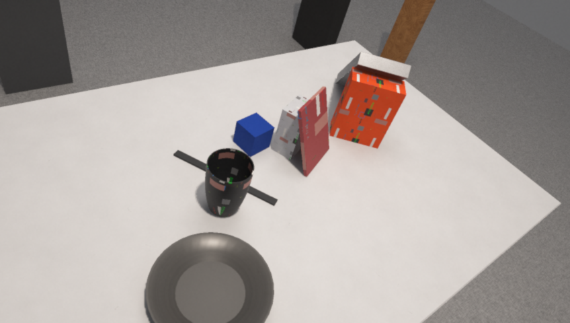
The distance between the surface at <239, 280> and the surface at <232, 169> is 158 mm.
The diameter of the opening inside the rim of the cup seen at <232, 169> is 62 mm.
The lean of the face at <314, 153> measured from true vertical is 22 deg.
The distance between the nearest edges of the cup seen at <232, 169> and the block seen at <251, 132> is 86 mm.
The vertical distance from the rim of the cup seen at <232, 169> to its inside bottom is 84 mm.
